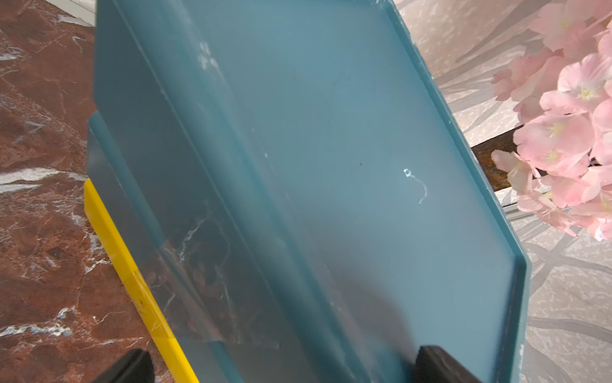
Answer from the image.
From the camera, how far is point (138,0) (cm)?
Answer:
The depth is 7.4 centimetres.
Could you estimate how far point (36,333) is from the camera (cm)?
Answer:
Maybe 18.1 centimetres.
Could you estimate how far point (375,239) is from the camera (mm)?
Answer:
It's about 110 millimetres away.
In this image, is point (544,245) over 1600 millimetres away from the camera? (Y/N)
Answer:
N.
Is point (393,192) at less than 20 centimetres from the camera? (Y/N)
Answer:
Y.
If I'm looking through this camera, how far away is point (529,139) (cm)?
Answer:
It's 21.8 centimetres away.
